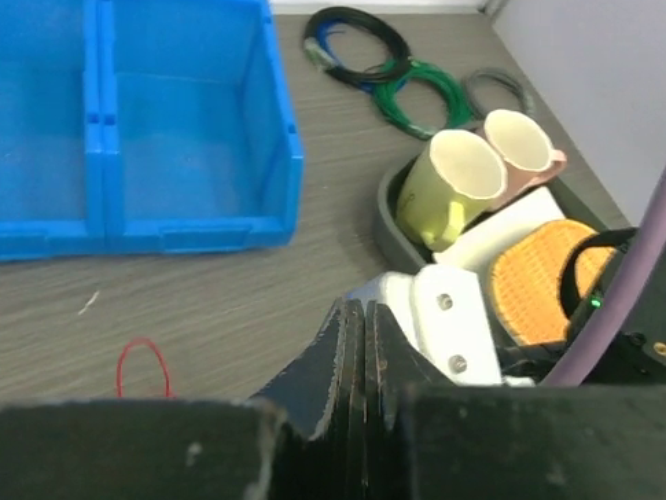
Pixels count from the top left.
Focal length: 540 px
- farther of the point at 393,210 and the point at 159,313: the point at 393,210
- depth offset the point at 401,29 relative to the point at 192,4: 26.1 centimetres
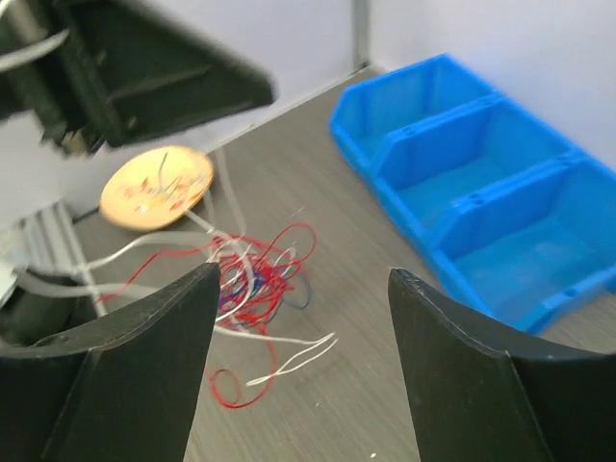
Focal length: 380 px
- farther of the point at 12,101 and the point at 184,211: the point at 184,211
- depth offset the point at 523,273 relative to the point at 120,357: 43.8 centimetres
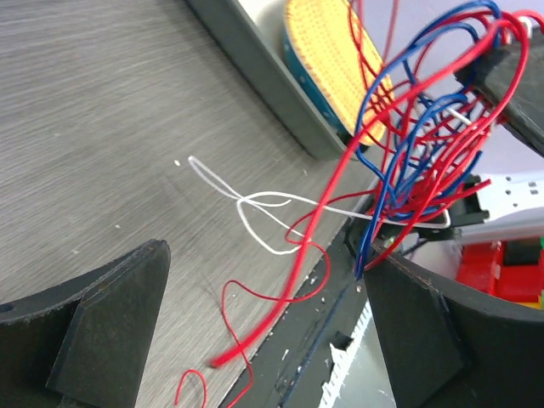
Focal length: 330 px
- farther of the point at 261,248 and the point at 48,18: the point at 261,248
